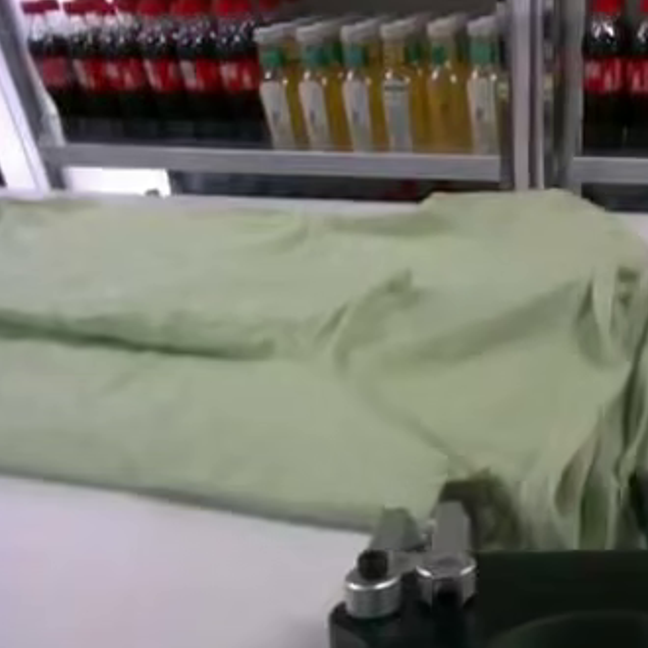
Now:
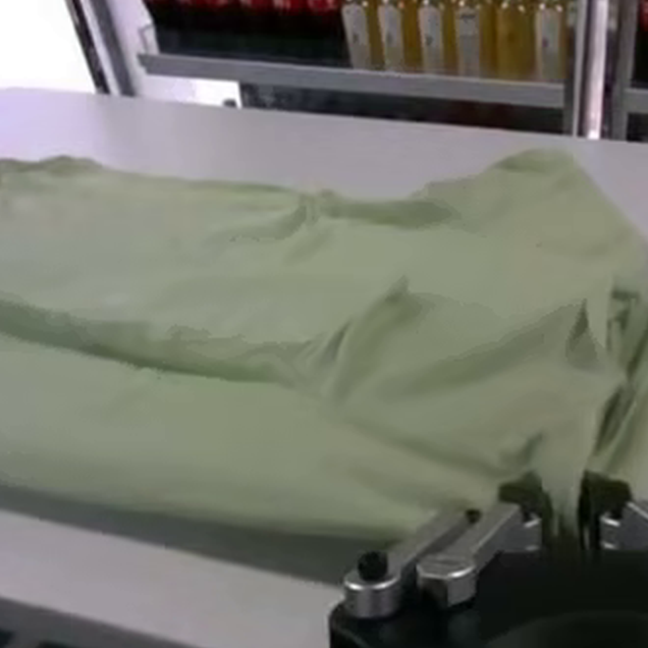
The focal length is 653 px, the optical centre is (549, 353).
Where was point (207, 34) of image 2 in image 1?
[116, 120]
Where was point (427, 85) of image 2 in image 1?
[358, 163]
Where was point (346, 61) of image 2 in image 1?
[267, 142]
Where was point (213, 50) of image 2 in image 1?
[124, 136]
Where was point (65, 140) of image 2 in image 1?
out of view
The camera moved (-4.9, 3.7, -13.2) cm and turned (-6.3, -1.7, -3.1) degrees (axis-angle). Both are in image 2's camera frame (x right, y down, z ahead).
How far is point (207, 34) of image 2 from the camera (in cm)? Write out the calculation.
In image 1: (116, 120)
Lens distortion: small
Corrected for the turn = (116, 120) rotated by (6.3, 1.7, 3.1) degrees = (139, 17)
Parallax in x = 139 - 207 = -68 px
Pixels from centre = 139 - 549 = -410 px
Depth = (focal length * move right - pixels from centre * move ahead) / parallax = (653 * (-4.9) - (-410) * (-13.2)) / (-68) = (-3199.7 - 5412) / (-68) = -8611.7 / (-68) = 126.6 cm
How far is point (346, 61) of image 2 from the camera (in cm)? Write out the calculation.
In image 1: (267, 142)
Lens distortion: small
Corrected for the turn = (267, 142) rotated by (6.3, 1.7, 3.1) degrees = (292, 47)
Parallax in x = 292 - 346 = -54 px
Pixels from centre = 292 - 549 = -257 px
Depth = (focal length * move right - pixels from centre * move ahead) / parallax = (653 * (-4.9) - (-257) * (-13.2)) / (-54) = (-3199.7 - 3392.4) / (-54) = -6592.1 / (-54) = 122.1 cm
